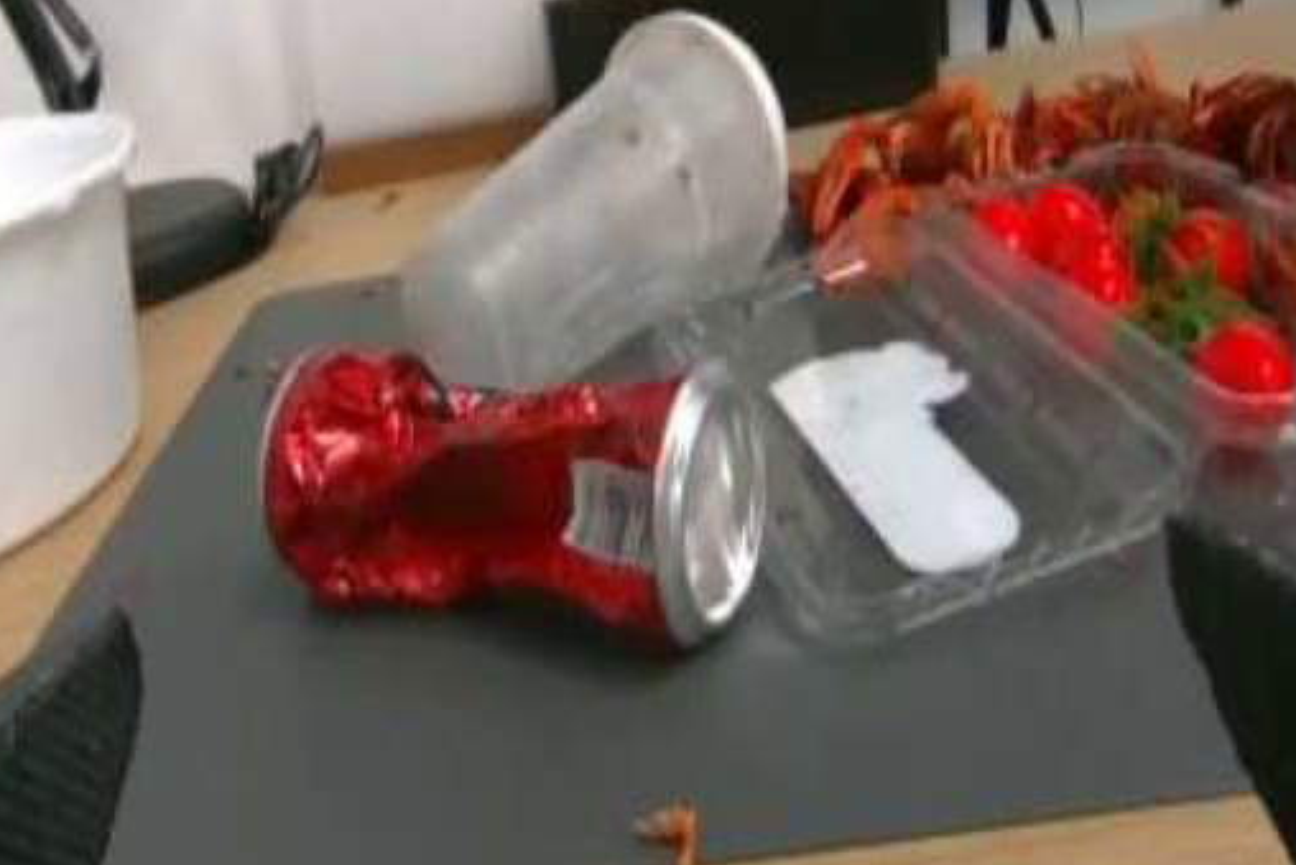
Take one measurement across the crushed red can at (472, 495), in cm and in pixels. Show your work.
True span ≈ 14.0 cm
Edge pixels: (263, 488), (763, 506)
Span in pixels = √((763 − 263)² + (506 − 488)²) = 500 px
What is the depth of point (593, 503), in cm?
32.0
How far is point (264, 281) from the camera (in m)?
0.666
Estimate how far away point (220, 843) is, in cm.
29.0
